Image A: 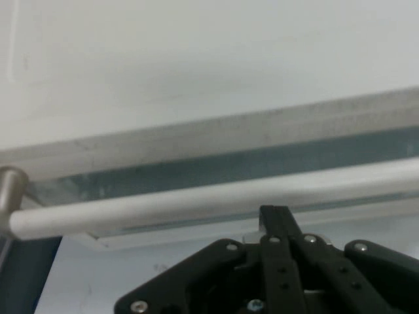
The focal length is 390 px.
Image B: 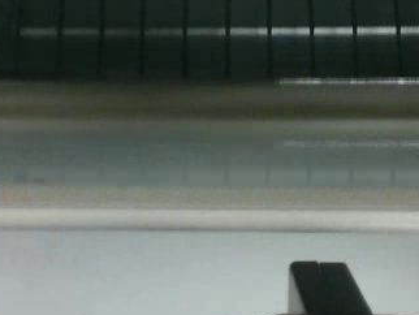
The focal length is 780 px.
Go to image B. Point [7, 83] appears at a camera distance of 43.1 cm.
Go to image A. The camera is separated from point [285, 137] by 27.9 cm.
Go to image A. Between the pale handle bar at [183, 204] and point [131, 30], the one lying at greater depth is point [131, 30].
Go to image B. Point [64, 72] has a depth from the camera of 44.7 cm.
